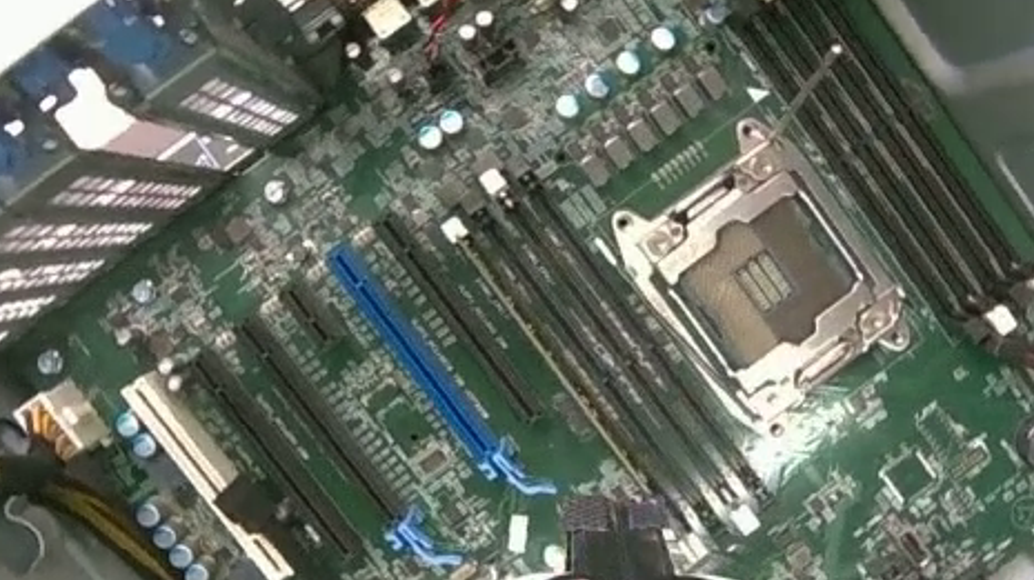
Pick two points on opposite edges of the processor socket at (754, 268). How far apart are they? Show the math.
True size ≈ 8.2 cm
Endpoints: (697, 189), (829, 373)
Size in pixels = √((829 - 697)² + (373 - 189)²) = 226 px
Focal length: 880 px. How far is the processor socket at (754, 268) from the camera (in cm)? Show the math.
Distance = focal length × true size / size in pixels = 880 × 8.2 / 226 = 31.9 cm
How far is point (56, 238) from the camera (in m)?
0.24
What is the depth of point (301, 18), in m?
0.28
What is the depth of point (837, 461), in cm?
32.2
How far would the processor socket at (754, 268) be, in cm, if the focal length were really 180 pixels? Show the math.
Distance = focal length × true size / size in pixels = 180 × 8.2 / 226 = 6.5 cm
